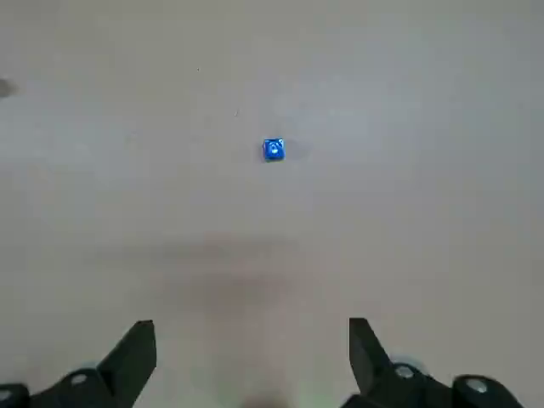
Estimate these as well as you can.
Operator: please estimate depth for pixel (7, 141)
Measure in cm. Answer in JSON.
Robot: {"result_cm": 59.2}
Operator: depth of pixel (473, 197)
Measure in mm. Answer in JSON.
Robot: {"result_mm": 573}
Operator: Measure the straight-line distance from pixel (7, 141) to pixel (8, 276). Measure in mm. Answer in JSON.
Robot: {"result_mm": 252}
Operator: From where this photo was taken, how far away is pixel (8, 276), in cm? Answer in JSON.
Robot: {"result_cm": 61.5}
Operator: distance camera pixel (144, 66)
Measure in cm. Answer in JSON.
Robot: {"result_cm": 56.9}
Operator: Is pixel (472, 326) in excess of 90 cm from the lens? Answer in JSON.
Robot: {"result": false}
